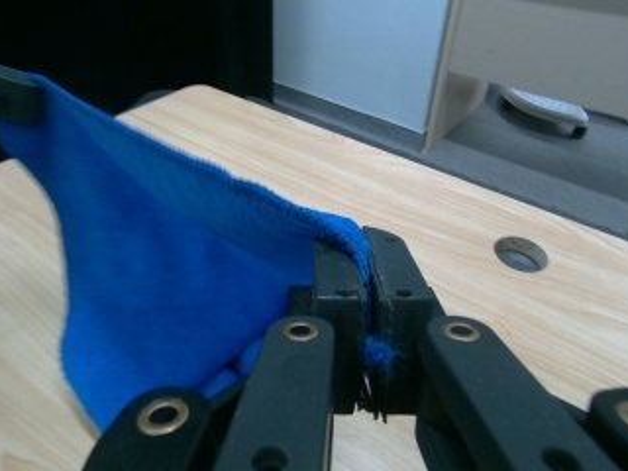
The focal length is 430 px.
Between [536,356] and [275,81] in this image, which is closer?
[536,356]

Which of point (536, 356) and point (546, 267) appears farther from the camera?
point (546, 267)

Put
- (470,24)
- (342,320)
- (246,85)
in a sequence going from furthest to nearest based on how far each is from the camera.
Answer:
(246,85)
(470,24)
(342,320)

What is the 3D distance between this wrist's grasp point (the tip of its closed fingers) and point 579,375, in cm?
28.9

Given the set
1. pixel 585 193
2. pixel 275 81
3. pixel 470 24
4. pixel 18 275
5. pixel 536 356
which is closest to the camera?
pixel 536 356

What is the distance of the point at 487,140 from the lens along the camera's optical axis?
173.3cm

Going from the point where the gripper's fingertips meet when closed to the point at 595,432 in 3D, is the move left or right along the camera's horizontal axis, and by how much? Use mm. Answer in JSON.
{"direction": "right", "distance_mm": 27}

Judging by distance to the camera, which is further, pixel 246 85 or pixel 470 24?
pixel 246 85

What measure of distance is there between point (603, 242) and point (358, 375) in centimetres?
44.0

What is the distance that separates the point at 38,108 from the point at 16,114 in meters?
0.011

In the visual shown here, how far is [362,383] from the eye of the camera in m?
0.083

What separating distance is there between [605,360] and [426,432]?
1.074 feet

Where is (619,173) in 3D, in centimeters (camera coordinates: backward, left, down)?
(-155.9, -113.0, -22.9)

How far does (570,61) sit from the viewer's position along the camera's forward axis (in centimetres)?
125.2

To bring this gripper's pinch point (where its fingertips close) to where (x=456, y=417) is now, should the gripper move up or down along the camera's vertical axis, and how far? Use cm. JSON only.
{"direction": "down", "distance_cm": 1.8}

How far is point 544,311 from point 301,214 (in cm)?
31.8

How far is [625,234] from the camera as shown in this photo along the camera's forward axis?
51.68 inches

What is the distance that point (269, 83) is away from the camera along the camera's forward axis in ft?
6.170

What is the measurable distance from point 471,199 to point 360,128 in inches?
53.96

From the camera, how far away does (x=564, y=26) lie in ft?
3.986

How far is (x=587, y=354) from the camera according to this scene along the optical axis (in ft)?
1.067

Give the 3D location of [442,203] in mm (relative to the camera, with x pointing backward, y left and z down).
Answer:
(-467, -141, -36)

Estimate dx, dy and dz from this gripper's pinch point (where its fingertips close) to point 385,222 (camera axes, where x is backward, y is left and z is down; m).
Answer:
(-0.329, -0.064, -0.020)

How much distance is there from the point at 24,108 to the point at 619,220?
1607 mm

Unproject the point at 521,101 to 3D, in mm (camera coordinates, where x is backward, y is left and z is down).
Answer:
(-1793, -878, -570)

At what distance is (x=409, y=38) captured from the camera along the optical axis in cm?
147.2

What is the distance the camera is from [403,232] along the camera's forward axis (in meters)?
0.429
